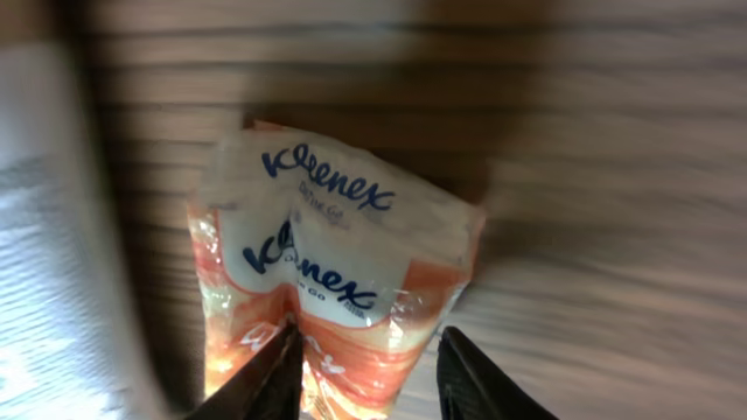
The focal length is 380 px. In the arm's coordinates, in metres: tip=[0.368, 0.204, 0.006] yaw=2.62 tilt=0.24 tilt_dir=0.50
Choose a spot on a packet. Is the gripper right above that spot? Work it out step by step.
Packet: at (335, 243)
Going straight down, the gripper lands at: (369, 347)
Error right in the picture ≈ -0.006 m
Error up in the picture ≈ 0.037 m
Picture right, in the arm's axes = (cos(yaw), sin(yaw)) = (cos(2.62), sin(2.62)) = (-0.867, 0.498)
Picture up, in the arm's axes = (-sin(yaw), cos(yaw)) = (-0.498, -0.867)
Move = error right · picture right + error up · picture up = -0.006 · (-0.867, 0.498) + 0.037 · (-0.498, -0.867) = (-0.013, -0.035) m
Goal = tip + move = (0.368, 0.204) + (-0.013, -0.035) = (0.355, 0.169) m
Length of the move = √((-0.013)² + (-0.035)²) = 0.037 m
Lined up (within 0.02 m)? 0.037 ≥ 0.02, so no
